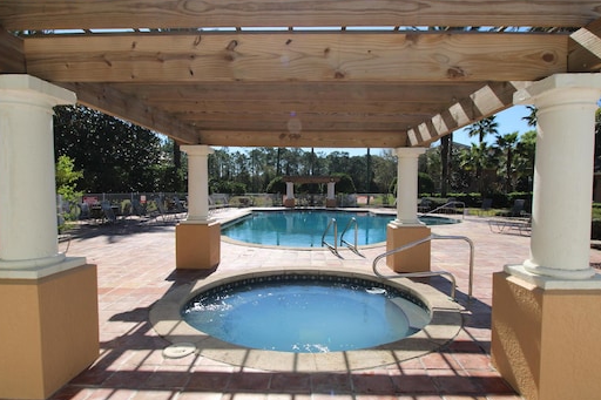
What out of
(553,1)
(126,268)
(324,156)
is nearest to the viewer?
(553,1)

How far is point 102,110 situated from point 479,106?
440 centimetres

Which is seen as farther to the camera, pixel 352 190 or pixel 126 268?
pixel 352 190

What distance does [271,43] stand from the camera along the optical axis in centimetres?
307

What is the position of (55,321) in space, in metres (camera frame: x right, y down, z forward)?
(-1.99, 0.99, 3.07)

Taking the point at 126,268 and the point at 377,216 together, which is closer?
the point at 126,268

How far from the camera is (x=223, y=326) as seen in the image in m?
5.29

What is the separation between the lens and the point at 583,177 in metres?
2.84

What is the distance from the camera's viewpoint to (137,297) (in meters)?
5.63

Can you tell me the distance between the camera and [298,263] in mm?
8191

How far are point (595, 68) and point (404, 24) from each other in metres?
1.45

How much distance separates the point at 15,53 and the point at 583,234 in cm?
472

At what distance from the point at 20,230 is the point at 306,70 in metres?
2.63

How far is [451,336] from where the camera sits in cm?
410

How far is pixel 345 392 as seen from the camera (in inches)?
117

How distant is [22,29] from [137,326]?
10.4 feet

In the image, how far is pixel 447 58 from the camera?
3005 millimetres

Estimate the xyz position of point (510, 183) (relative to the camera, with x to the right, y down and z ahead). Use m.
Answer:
(15.90, -1.23, 28.31)

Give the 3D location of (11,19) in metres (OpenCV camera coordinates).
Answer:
(-2.23, -1.39, 3.02)

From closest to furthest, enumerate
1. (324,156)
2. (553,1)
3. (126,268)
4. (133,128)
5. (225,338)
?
(553,1), (225,338), (126,268), (133,128), (324,156)

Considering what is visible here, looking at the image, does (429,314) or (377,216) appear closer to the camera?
(429,314)

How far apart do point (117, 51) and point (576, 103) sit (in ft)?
11.9

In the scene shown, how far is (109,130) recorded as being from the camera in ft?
93.5
